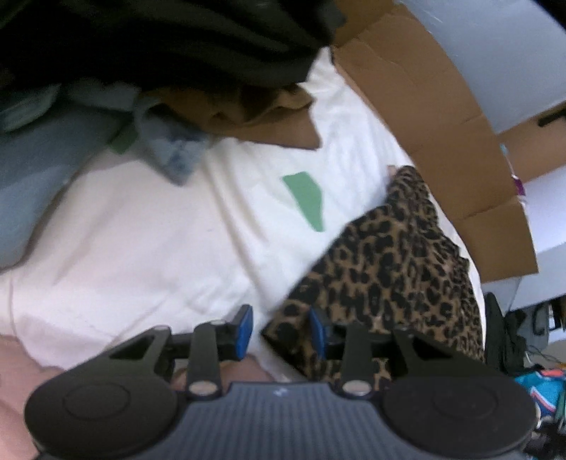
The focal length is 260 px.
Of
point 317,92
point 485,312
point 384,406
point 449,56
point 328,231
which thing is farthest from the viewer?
point 485,312

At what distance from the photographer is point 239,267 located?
6.11 inches

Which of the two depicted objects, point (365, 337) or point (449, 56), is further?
point (449, 56)

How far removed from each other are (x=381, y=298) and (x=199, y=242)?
16.9cm

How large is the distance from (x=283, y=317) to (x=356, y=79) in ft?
1.877

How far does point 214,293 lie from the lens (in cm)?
14.0

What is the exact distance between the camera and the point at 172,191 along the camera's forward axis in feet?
0.457

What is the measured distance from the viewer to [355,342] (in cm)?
8.4

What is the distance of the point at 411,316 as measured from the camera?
0.813ft

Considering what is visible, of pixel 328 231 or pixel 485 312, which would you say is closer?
pixel 328 231

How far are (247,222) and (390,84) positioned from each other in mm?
539

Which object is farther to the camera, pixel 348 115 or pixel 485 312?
pixel 485 312

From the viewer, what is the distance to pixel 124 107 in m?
0.110

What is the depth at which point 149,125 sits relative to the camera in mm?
123

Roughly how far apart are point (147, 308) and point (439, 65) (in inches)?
25.17

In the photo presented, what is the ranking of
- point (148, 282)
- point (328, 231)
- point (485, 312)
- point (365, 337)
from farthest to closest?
point (485, 312)
point (328, 231)
point (148, 282)
point (365, 337)

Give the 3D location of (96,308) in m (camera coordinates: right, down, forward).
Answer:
(-0.089, 0.032, 0.097)

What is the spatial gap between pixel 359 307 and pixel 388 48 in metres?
0.552

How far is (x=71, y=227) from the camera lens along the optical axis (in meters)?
0.097

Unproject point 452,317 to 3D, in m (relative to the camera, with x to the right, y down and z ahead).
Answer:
(0.217, 0.099, 0.281)

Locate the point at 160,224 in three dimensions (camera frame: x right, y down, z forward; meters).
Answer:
(-0.067, -0.009, 0.131)

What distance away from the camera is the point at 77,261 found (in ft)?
0.316

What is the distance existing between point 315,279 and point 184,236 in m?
0.092
